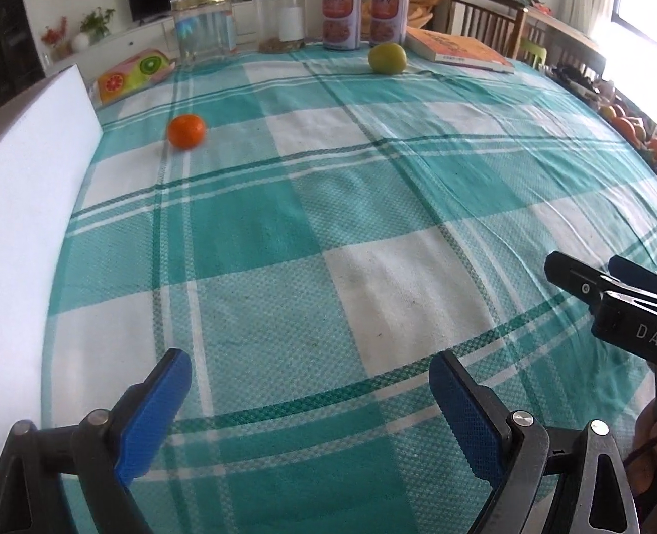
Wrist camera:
Query: Check: the spot at pixel (x=267, y=186) nearer than 100 mm to camera?
Result: no
Query: How much distance separates the camera from the spot at pixel (x=67, y=122)?
Result: about 183 mm
Query: ok so the spot at pixel (x=474, y=158) and the spot at pixel (x=209, y=462), which one is further away from the camera in this shot
Result: the spot at pixel (x=474, y=158)
Query: How far does the camera sit from the spot at pixel (x=496, y=194)?
Result: about 218 mm
